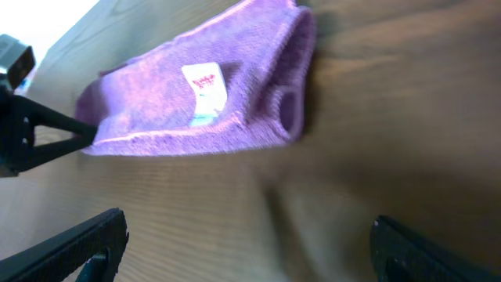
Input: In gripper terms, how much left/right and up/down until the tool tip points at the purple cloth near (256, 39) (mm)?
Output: right: 4 millimeters, then up: 63 millimeters
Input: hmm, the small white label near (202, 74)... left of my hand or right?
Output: left
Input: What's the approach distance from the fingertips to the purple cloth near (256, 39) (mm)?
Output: approximately 81 millimeters
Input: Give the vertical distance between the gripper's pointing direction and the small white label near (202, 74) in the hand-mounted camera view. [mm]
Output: up: 46 millimeters
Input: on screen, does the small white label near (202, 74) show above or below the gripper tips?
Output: above
